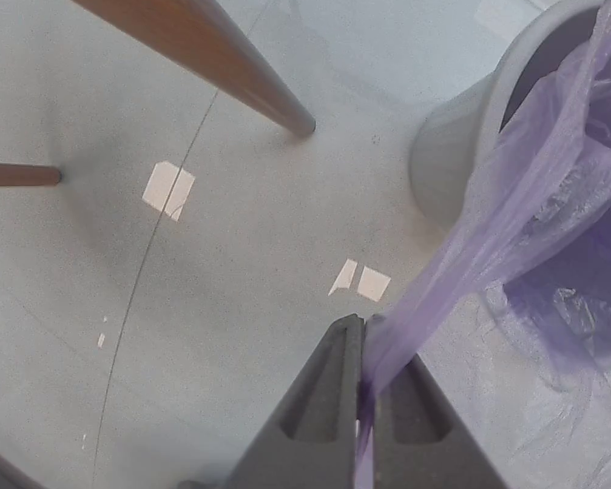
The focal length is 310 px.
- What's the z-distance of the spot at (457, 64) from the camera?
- 296 mm
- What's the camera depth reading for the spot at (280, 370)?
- 431 mm
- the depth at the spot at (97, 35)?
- 332 mm
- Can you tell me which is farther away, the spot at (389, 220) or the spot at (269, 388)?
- the spot at (269, 388)
